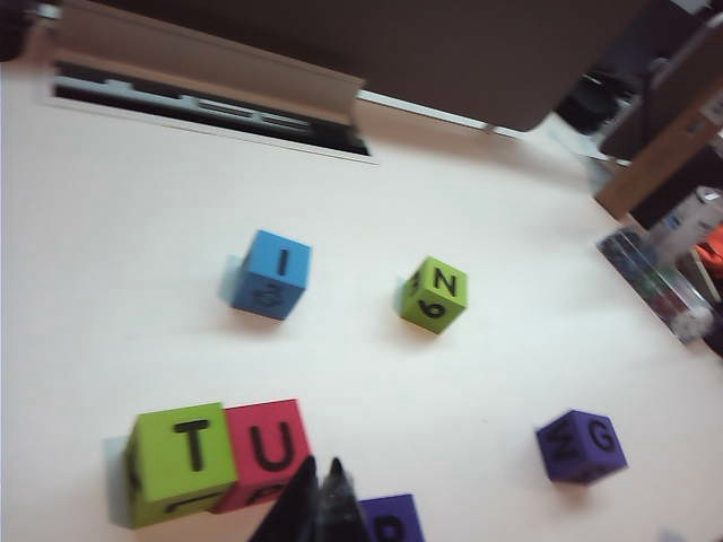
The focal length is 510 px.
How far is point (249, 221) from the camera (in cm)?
51.7
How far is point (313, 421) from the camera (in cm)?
40.7
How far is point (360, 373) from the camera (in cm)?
46.1
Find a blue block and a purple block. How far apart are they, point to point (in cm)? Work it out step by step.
Blue block: at (275, 270), depth: about 42.1 cm
Purple block: at (581, 448), depth: about 46.1 cm
Difference across the image: about 31.1 cm
Depth difference = 46.1 - 42.1 = 4.0 cm
Straight-line distance = sqrt(difference across the image^2 + depth difference^2) = sqrt(31.1^2 + 4.0^2) = 31.4 cm
